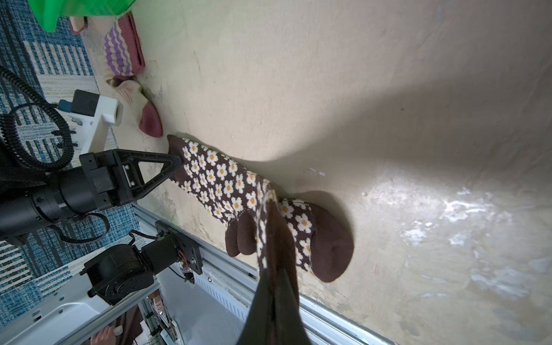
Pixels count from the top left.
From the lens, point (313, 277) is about 216 millimeters away.
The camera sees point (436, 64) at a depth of 108 millimeters.
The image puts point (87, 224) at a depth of 575 millimeters.
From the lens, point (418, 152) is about 124 millimeters away.
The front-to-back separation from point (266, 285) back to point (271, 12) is 76 millimeters.
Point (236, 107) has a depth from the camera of 212 millimeters.
